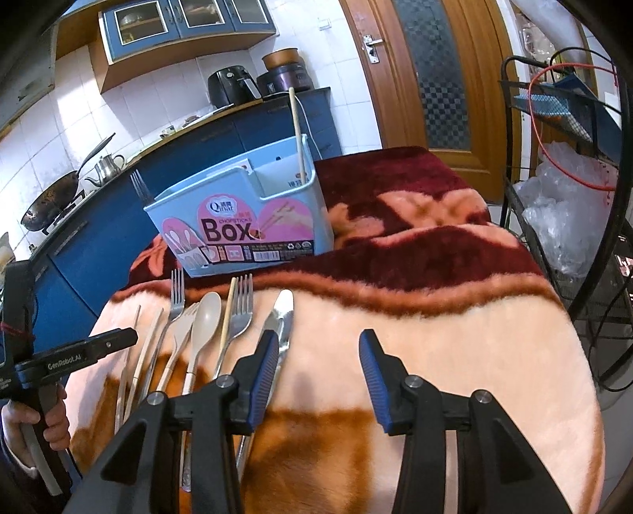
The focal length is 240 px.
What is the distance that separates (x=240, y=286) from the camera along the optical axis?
21.8cm

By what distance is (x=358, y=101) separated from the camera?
3.880ft

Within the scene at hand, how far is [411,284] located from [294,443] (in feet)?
0.438

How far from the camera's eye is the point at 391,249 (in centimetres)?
20.2

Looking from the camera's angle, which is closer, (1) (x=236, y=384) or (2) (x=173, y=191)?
(1) (x=236, y=384)

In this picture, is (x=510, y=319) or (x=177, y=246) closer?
(x=510, y=319)

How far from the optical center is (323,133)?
1296mm

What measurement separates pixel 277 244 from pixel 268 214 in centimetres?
3.3

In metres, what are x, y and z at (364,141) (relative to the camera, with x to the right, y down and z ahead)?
(0.301, -0.854, 1.371)

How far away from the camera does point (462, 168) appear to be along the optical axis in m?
1.104

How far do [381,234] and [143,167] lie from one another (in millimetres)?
768

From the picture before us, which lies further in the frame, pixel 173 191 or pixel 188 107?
pixel 188 107

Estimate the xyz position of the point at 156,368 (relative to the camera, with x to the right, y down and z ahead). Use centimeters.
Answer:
(-14.9, 8.7, 17.7)

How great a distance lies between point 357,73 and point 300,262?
144.2 centimetres

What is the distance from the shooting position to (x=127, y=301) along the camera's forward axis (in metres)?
0.281

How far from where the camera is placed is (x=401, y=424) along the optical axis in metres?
0.064

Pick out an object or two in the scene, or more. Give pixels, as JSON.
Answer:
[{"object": "wire rack", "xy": [554, 119]}, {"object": "wooden door", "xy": [427, 71]}, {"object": "wok", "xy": [48, 206]}]

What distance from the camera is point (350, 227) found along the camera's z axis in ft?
0.877
